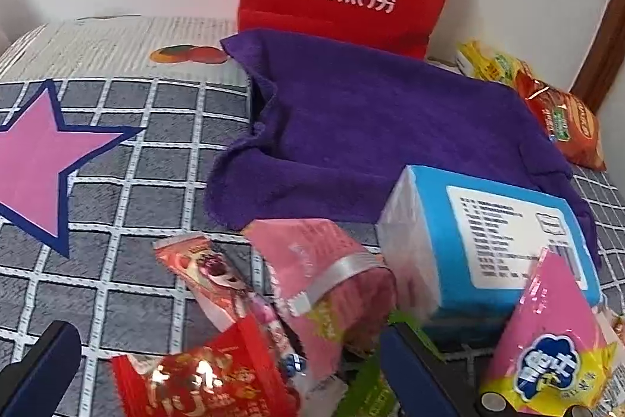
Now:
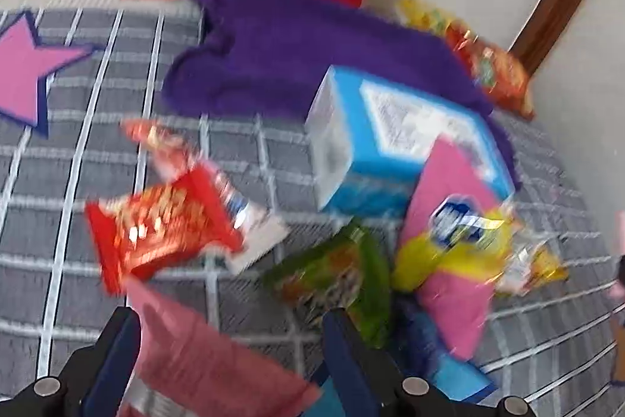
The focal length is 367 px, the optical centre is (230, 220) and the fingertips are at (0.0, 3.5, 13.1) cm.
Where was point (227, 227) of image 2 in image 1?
[281, 395]
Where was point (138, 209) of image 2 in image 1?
[174, 376]
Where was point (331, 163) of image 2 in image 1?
[413, 296]
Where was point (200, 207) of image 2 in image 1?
[250, 375]
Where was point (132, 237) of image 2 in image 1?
[167, 408]
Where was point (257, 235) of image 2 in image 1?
[316, 402]
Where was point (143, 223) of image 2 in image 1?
[180, 395]
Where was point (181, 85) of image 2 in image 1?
[229, 189]
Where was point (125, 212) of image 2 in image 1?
[159, 377]
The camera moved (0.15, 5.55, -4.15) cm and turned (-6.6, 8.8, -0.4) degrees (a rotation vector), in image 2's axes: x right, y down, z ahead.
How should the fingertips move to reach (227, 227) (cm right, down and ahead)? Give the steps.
Same point in image 1: (281, 395)
Lens distortion: too large to triangulate
Estimated depth ≈ 19.9 cm
Right of the camera = (x − centre x) × depth / focal length = (227 − 230) × 19.9 / 367 = -0.2 cm
Down from the camera = (y − centre y) × depth / focal length = (227 − 220) × 19.9 / 367 = 0.4 cm
From the fingertips = (right, down, depth) − fingertips = (-0.2, 0.4, 19.9) − (0.0, 3.5, 13.1) = (-0.2, -3.1, 6.8) cm
If I closed now, would that point be between the fingertips? no
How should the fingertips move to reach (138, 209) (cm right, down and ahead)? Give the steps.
Same point in image 1: (174, 376)
Lens distortion: too large to triangulate
Estimated depth ≈ 19.1 cm
Right of the camera = (x − centre x) × depth / focal length = (138 − 230) × 19.1 / 367 = -4.8 cm
Down from the camera = (y − centre y) × depth / focal length = (209 − 220) × 19.1 / 367 = -0.6 cm
From the fingertips = (right, down, depth) − fingertips = (-4.8, -0.6, 19.1) − (0.0, 3.5, 13.1) = (-4.8, -4.1, 6.0) cm
If I closed now, would that point be between the fingertips? no
